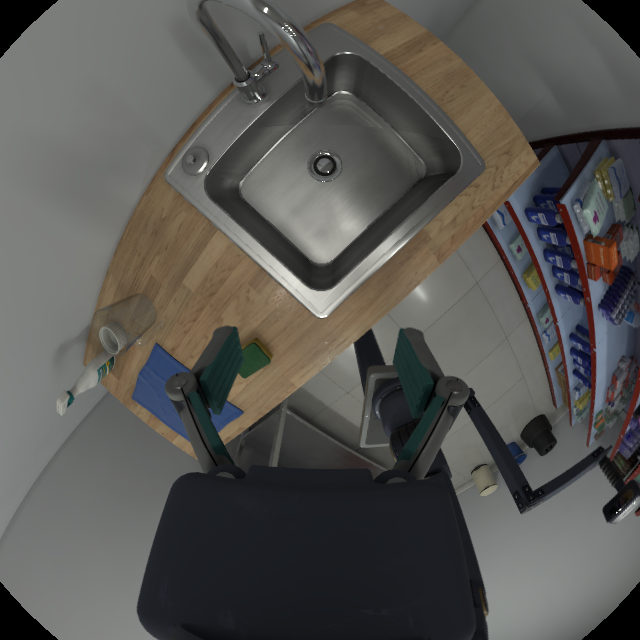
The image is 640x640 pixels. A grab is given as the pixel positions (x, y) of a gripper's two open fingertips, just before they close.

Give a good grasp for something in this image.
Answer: [[244, 75], [268, 87]]

